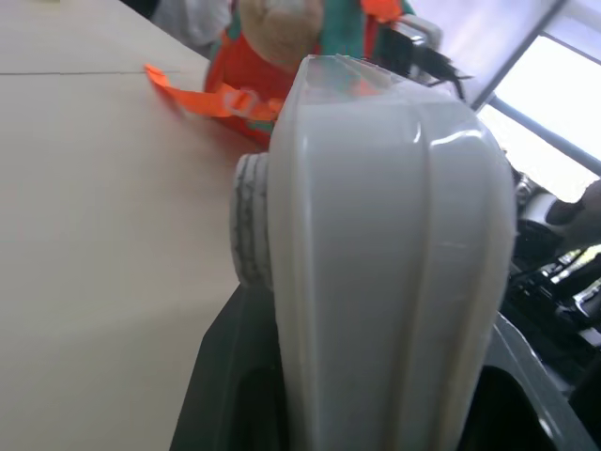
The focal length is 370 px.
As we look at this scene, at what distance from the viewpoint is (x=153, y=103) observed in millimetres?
349

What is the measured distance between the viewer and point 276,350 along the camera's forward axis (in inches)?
2.42

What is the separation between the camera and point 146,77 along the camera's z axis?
1.238 feet

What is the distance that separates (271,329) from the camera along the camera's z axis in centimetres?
6.4
